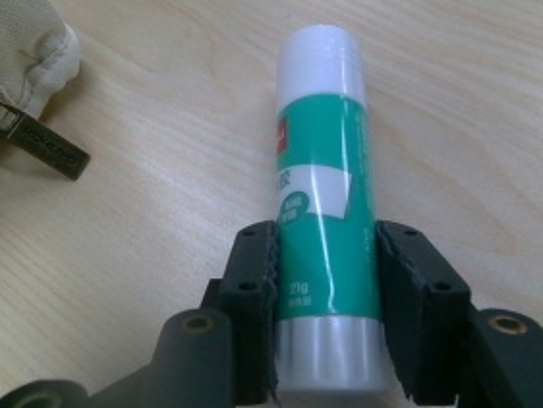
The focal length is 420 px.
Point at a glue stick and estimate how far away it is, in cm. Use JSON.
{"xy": [331, 352], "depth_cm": 7.8}
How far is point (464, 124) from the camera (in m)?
0.14
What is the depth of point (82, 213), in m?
0.12
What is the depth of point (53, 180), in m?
0.13
